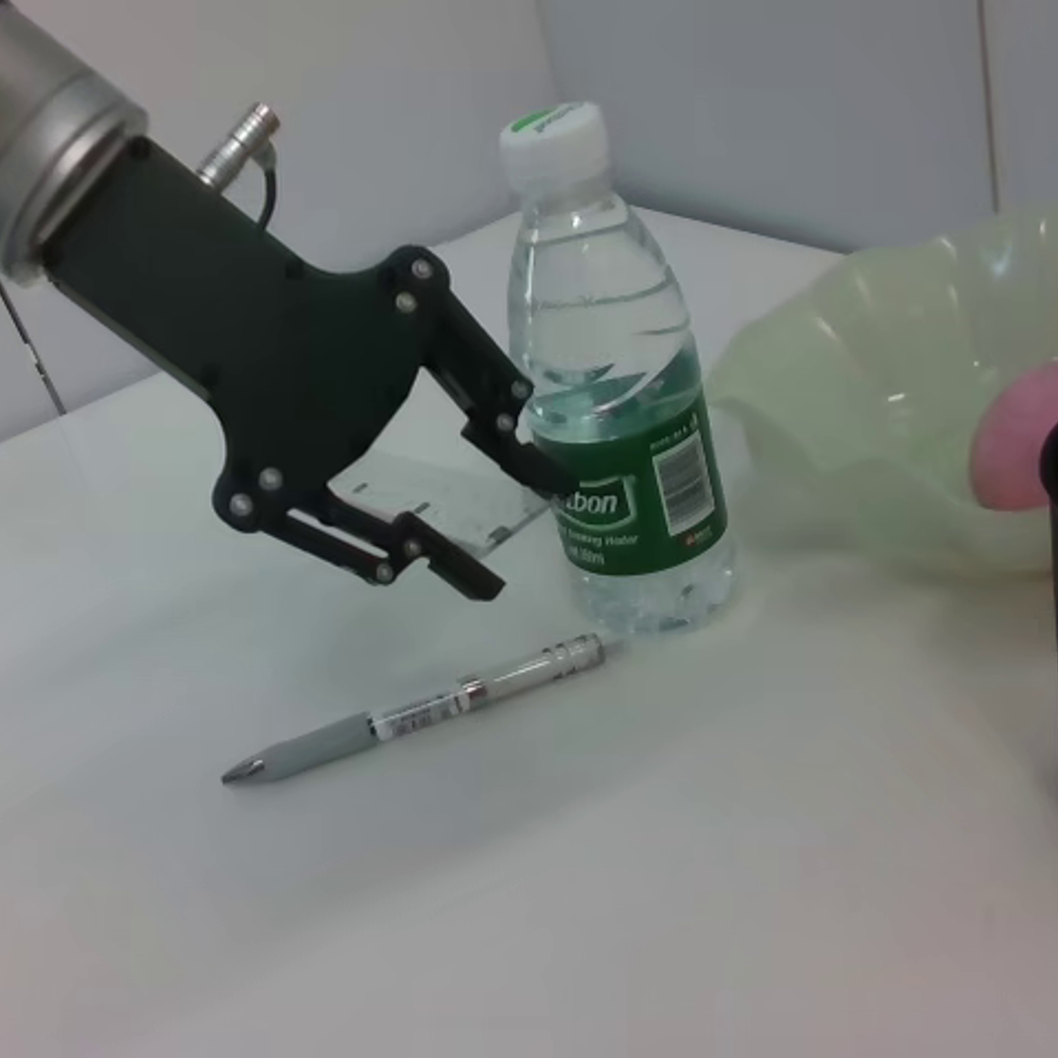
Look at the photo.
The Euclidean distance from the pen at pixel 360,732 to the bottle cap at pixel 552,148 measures 20.2 centimeters.
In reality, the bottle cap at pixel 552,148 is 3.2 centimeters wide.
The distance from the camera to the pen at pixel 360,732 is 45.7 centimeters.
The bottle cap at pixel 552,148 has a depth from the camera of 39.1 centimeters.
